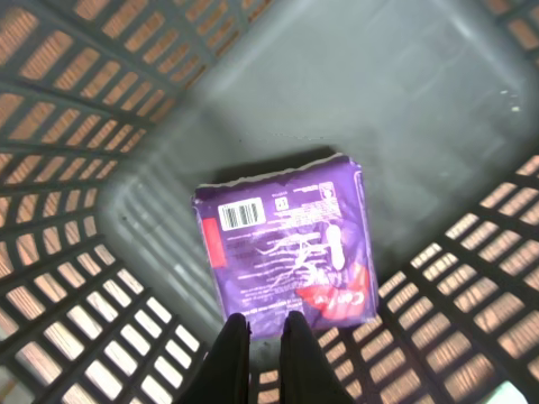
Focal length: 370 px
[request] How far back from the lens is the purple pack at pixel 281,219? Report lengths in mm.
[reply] 262 mm
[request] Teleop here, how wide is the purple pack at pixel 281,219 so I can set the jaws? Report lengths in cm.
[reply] 11.6 cm
